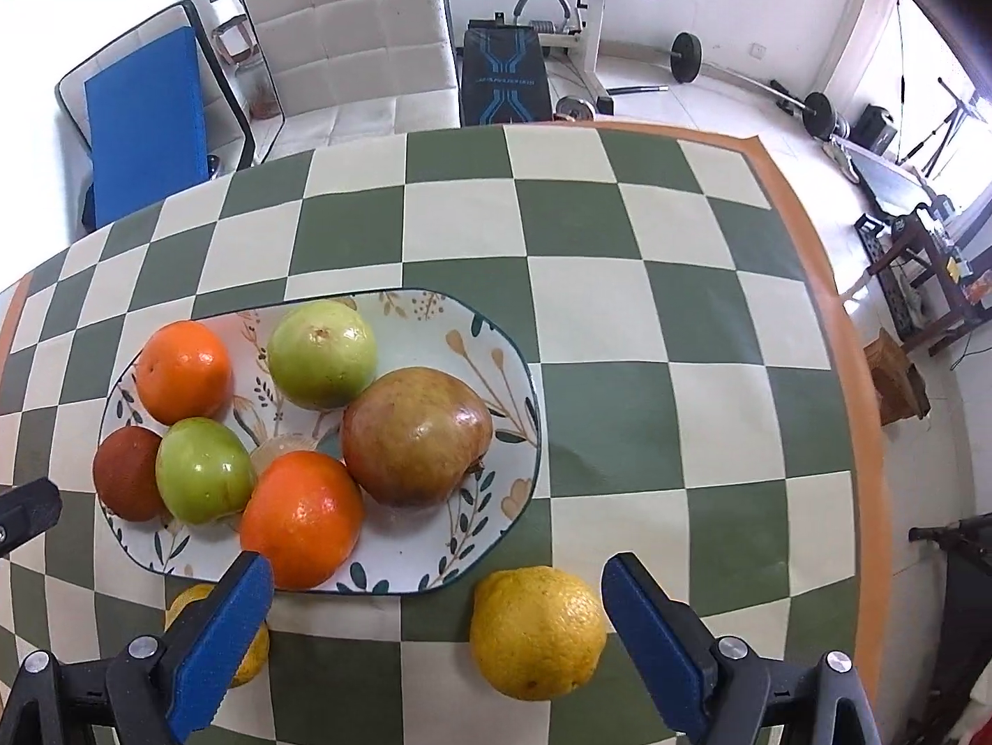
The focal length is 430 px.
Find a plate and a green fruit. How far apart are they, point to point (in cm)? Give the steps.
Plate: at (405, 549), depth ~ 20.5 cm
Green fruit: at (324, 348), depth ~ 18.0 cm
Offset in the image plane ~ 9.9 cm
Depth offset = 20.5 - 18.0 = 2.5 cm
Distance = sqrt(offset in the image plane**2 + depth offset**2) = sqrt(9.9**2 + 2.5**2) = 10.2 cm
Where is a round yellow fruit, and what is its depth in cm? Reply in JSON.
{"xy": [537, 625], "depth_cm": 15.2}
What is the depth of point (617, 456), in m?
0.22
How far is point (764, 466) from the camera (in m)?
0.20
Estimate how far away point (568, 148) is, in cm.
27.1
